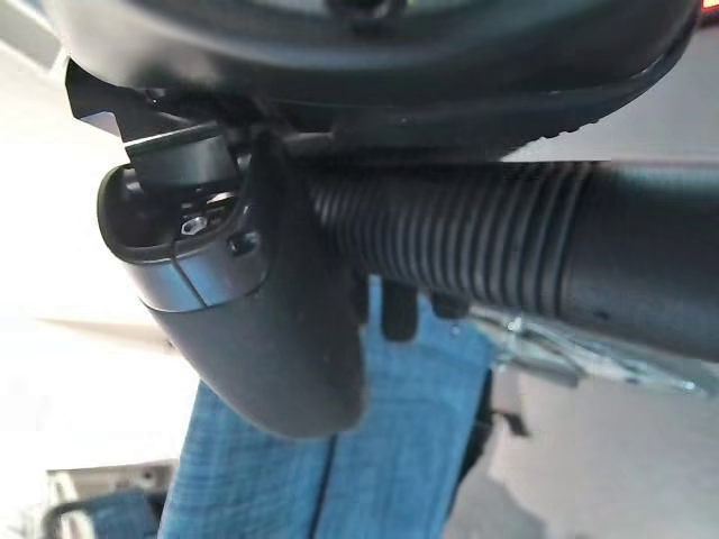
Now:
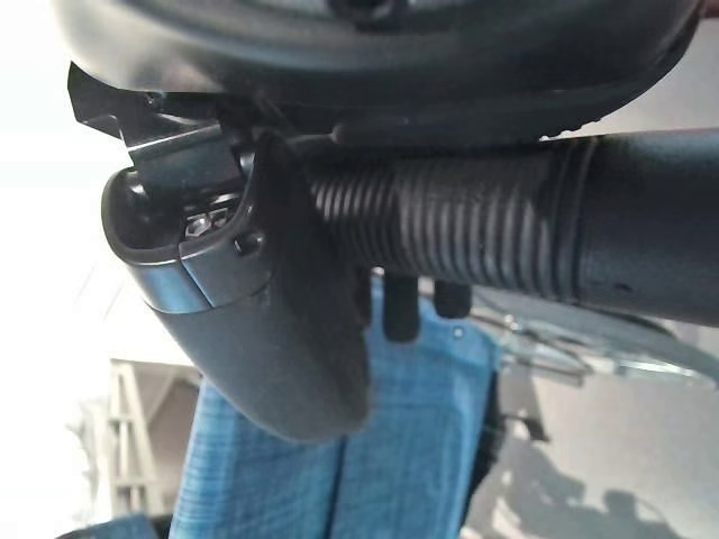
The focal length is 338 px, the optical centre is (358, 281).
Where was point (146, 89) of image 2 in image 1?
moved
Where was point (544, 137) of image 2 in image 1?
on the gripper
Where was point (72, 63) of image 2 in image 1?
on the gripper
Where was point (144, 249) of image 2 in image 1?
on the gripper
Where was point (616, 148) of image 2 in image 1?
on the gripper
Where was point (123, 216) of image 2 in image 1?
on the gripper
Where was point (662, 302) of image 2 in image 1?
on the gripper
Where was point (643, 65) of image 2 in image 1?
on the gripper
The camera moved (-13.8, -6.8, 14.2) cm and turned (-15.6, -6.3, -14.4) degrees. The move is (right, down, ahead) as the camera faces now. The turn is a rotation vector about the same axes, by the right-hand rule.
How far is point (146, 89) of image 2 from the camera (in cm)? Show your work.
In image 1: it moved, so can't triangulate
Depth ≈ 5.8 cm
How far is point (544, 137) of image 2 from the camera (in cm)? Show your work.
In image 1: it moves with the camera, so can't triangulate
Depth ≈ 6.5 cm
